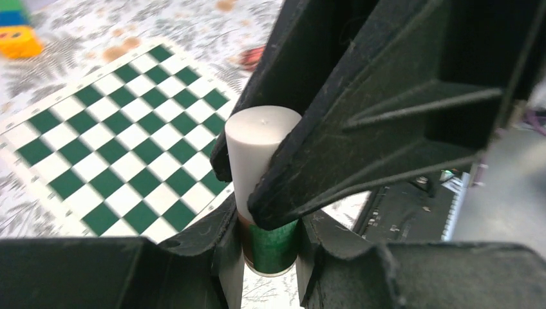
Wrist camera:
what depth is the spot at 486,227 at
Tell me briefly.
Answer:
It's 485 mm away.
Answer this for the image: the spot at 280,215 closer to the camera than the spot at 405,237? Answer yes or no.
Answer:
yes
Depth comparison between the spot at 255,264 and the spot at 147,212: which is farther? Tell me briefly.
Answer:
The spot at 147,212 is further.
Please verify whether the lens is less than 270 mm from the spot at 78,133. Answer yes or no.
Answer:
no
